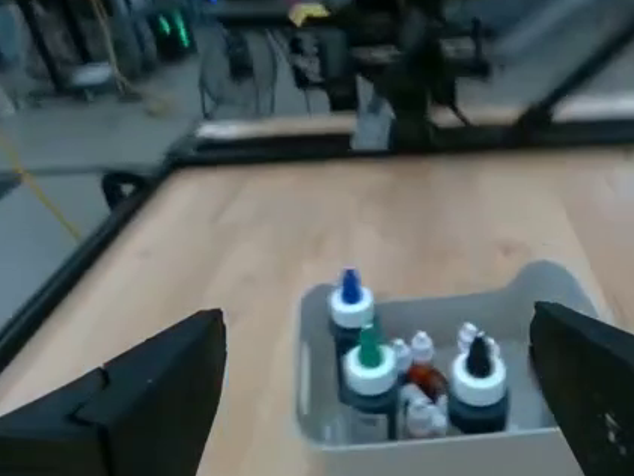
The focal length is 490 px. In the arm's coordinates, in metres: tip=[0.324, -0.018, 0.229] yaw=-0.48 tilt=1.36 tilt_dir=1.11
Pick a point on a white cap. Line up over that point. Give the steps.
White cap: pixel (423, 350)
Where the gripper would land: below the image
Gap right in the image ≈ 0.037 m
Gap up in the image ≈ 0.166 m
Image right, in the arm's axes = (cos(yaw), sin(yaw)) = (cos(-0.48), sin(-0.48)) = (0.887, -0.462)
Image up, in the arm's axes = (-sin(yaw), cos(yaw)) = (0.462, 0.887)
Move = gap right × image right + gap up × image up = 0.037 × (0.887, -0.462) + 0.166 × (0.462, 0.887) = (0.110, 0.130) m
Goal = tip + move = (0.324, -0.018) + (0.110, 0.130) = (0.434, 0.112) m
Length of the move = √(0.110² + 0.130²) = 0.170 m
Lined up already (within 0.02 m)? 0.170 ≥ 0.02, so no
